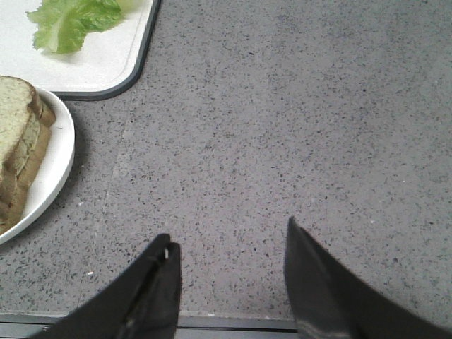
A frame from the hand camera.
- I'm trying to aim at the bread — tell me the sideways and up/down shift.
- Just 0.172 metres to the left and 0.000 metres up.
- Forward distance along the tool axis, fingertips to the bread?
- About 0.194 metres, forward only.
